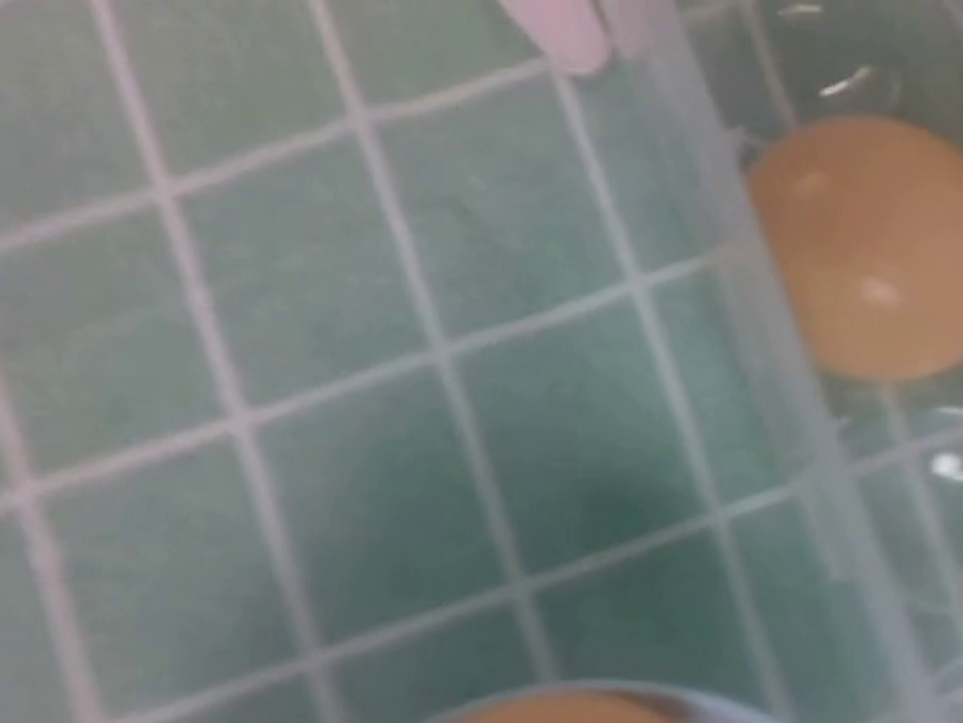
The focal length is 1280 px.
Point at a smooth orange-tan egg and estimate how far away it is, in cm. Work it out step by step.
Position in the image: (889, 234)
Opposite edges: (846, 117), (940, 368)
Size in the image = sqrt((940 - 846)^2 + (368 - 117)^2) = 268 px
True size ≈ 4.7 cm
Depth = focal length * true size / size in the image = 1280 * 4.7 / 268 = 22.4 cm
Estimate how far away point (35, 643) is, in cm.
23.9
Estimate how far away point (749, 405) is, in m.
0.253
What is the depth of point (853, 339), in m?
0.221
